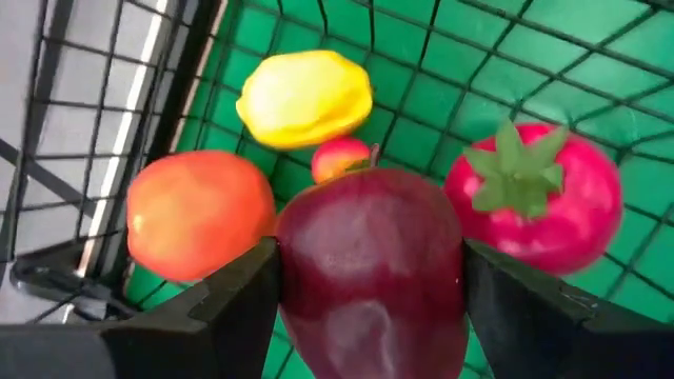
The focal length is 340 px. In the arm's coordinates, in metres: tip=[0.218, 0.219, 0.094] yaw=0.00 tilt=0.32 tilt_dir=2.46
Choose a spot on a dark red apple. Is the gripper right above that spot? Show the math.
Dark red apple: at (371, 267)
Where the gripper would land: (371, 252)
Offset right in the image ≈ 0.004 m
Offset up in the image ≈ 0.003 m
Image right, in the arm's axes = (cos(yaw), sin(yaw)) = (cos(0.00), sin(0.00)) = (1.000, 0.000)
Image up, in the arm's axes = (-sin(yaw), cos(yaw)) = (0.000, 1.000)
Move = offset right × image right + offset up × image up = 0.004 × (1.000, 0.000) + 0.003 × (0.000, 1.000) = (0.004, 0.003) m
Target = tip + move = (0.218, 0.219) + (0.004, 0.003) = (0.222, 0.222) m
Distance to move = √(0.004² + 0.003²) = 0.005 m
Lined up (within 0.02 m)? 0.005 < 0.02, so yes
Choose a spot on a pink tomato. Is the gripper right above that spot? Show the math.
Pink tomato: at (537, 195)
Where the gripper would land: (371, 252)
Offset right in the image ≈ 0.057 m
Offset up in the image ≈ 0.015 m
Image right, in the arm's axes = (cos(yaw), sin(yaw)) = (cos(0.00), sin(0.00)) = (1.000, 0.000)
Image up, in the arm's axes = (-sin(yaw), cos(yaw)) = (0.000, 1.000)
Move = offset right × image right + offset up × image up = 0.057 × (1.000, 0.000) + 0.015 × (0.000, 1.000) = (0.057, 0.015) m
Target = tip + move = (0.218, 0.219) + (0.057, 0.015) = (0.275, 0.234) m
Distance to move = √(0.057² + 0.015²) = 0.059 m
Lined up (within 0.02 m)? 0.059 ≥ 0.02, so no
